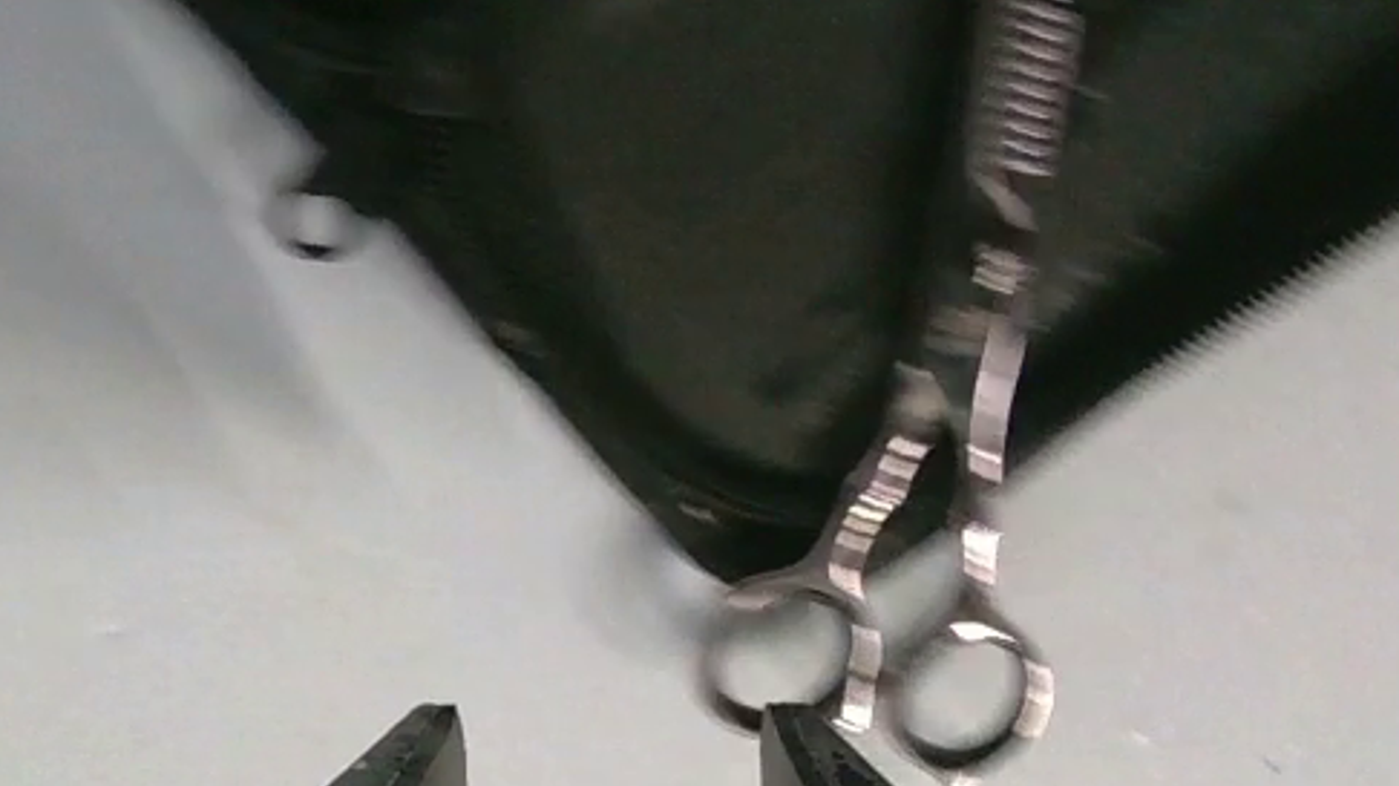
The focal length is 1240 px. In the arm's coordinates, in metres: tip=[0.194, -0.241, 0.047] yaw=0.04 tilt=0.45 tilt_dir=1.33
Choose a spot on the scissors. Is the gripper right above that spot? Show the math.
Scissors: pixel (974, 346)
Spot straight below the gripper: (575, 592)
Error right in the image ≈ 0.055 m
Error up in the image ≈ 0.037 m
Image right, in the arm's axes = (cos(yaw), sin(yaw)) = (cos(0.04), sin(0.04)) = (0.999, 0.040)
Image up, in the arm's axes = (-sin(yaw), cos(yaw)) = (-0.040, 0.999)
Move = error right × image right + error up × image up = 0.055 × (0.999, 0.040) + 0.037 × (-0.040, 0.999) = (0.053, 0.039) m
Target = tip + move = (0.194, -0.241) + (0.053, 0.039) = (0.247, -0.202) m
Length of the move = √(0.053² + 0.039²) = 0.066 m
Lined up (within 0.02 m)? 0.066 ≥ 0.02, so no
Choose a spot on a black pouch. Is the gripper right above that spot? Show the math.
Black pouch: pixel (626, 82)
Spot straight below the gripper: (575, 592)
Error right in the image ≈ 0.007 m
Error up in the image ≈ 0.072 m
Image right, in the arm's axes = (cos(yaw), sin(yaw)) = (cos(0.04), sin(0.04)) = (0.999, 0.040)
Image up, in the arm's axes = (-sin(yaw), cos(yaw)) = (-0.040, 0.999)
Move = error right × image right + error up × image up = 0.007 × (0.999, 0.040) + 0.072 × (-0.040, 0.999) = (0.004, 0.072) m
Target = tip + move = (0.194, -0.241) + (0.004, 0.072) = (0.198, -0.169) m
Length of the move = √(0.004² + 0.072²) = 0.072 m
Lined up (within 0.02 m)? 0.072 ≥ 0.02, so no
